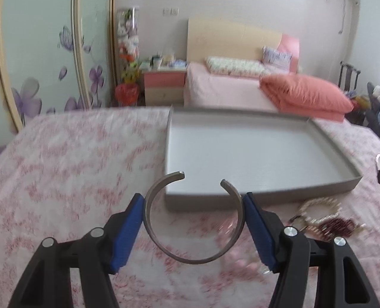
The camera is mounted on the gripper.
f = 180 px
> What's the camera depth reading for the spot at pixel (173, 110) (inches)? Tell me briefly.
About 13.7 inches from the camera.
> Distance of the spot at pixel (170, 165) from the lens (inches)? Answer in a sentence.
It's roughly 10.5 inches from the lens.
> Based on this photo, what's the distance between the spot at pixel (187, 158) and the spot at pixel (237, 154) (inches)? Tell me briefly.
About 3.3 inches, straight-line.
> Of the spot at pixel (128, 56) and the spot at pixel (187, 158), which sits deeper in the scene? Answer in a sentence.
It's the spot at pixel (128, 56).
> closest to cam between the spot at pixel (68, 159) and the spot at pixel (331, 60)? Answer in a sentence.
Pretty sure it's the spot at pixel (68, 159).
